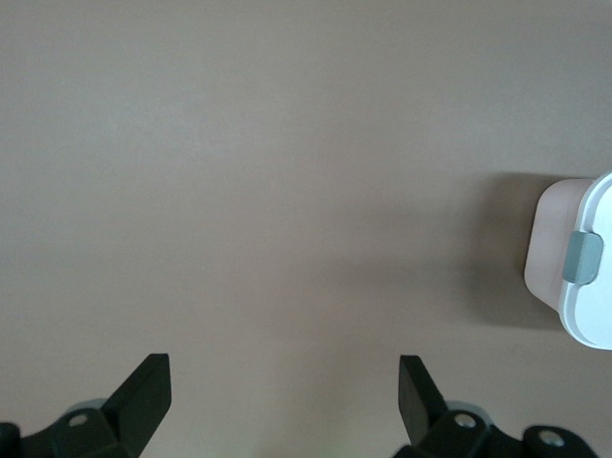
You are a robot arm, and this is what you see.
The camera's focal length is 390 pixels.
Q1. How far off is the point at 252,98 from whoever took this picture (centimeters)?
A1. The point at 252,98 sits about 58.8 cm away.

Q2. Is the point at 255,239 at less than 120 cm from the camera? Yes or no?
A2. yes

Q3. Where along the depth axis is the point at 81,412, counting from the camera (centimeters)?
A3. Estimated at 10.7 cm.

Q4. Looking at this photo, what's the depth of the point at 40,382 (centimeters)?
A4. Close to 65.5 cm.

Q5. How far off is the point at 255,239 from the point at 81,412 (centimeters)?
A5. Close to 51.7 cm.

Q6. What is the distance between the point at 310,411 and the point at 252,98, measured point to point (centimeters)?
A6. They're about 52.8 cm apart.

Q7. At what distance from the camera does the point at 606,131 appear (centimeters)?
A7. That's 60.5 cm.

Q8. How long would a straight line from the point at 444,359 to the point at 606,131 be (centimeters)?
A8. Close to 44.9 cm.

